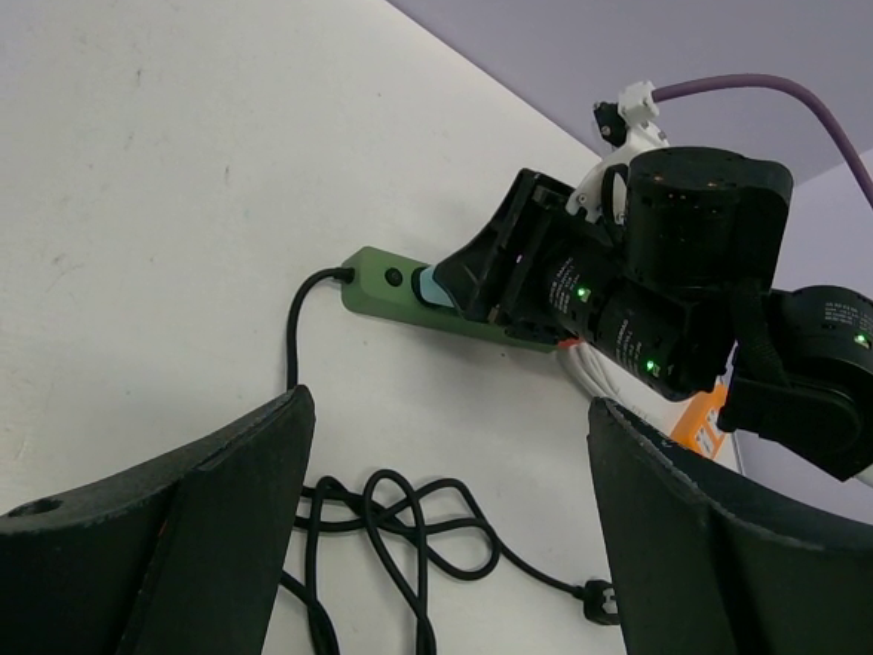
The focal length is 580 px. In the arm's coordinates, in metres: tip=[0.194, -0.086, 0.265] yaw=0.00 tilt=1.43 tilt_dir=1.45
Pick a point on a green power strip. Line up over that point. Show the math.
Green power strip: pixel (380, 290)
Going straight down, the gripper lands at: (148, 534)
Error right in the image ≈ 0.109 m
Error up in the image ≈ 0.194 m
Image right, in the arm's axes = (cos(yaw), sin(yaw)) = (cos(0.00), sin(0.00)) = (1.000, 0.000)
Image up, in the arm's axes = (-sin(yaw), cos(yaw)) = (0.000, 1.000)
Move = error right × image right + error up × image up = 0.109 × (1.000, 0.000) + 0.194 × (0.000, 1.000) = (0.109, 0.194) m
New position = tip + move = (0.194, -0.086) + (0.109, 0.194) = (0.303, 0.108) m
Length of the move = √(0.109² + 0.194²) = 0.223 m
Already lined up (within 0.02 m)? 0.223 ≥ 0.02, so no
